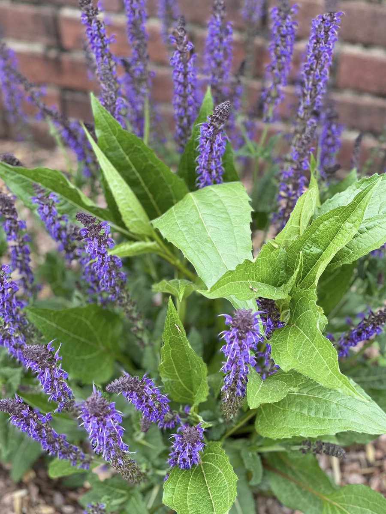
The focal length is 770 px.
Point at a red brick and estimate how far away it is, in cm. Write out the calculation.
Pixel: (118, 31)
Edge pixels: (59, 28), (164, 46)
Apparent size = √((164 − 59)² + (46 − 28)²) = 107 px
Physical size ≈ 16.4 cm
Depth = focal length × physical size ÷ apparent size = 770 × 16.4 ÷ 107 = 118.0 cm
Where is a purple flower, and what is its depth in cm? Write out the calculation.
Pixel: (183, 85)
Edge pixels: (182, 16), (182, 150)
Apparent size = 150 − 16 = 134 px
Physical size ≈ 13.2 cm
Depth = focal length × physical size ÷ apparent size = 770 × 13.2 ÷ 134 = 75.9 cm
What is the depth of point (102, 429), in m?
0.581
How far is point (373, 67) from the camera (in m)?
1.116
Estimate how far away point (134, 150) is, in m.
0.752
